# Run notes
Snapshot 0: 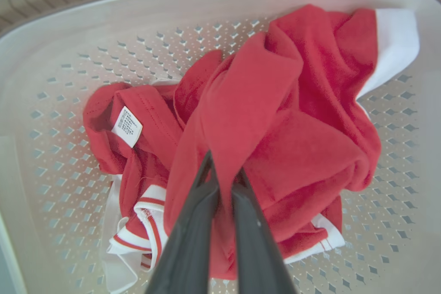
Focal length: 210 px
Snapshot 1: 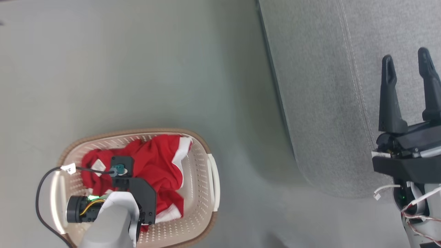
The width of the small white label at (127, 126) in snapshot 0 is 26 mm.
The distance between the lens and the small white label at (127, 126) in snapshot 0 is 188 mm.
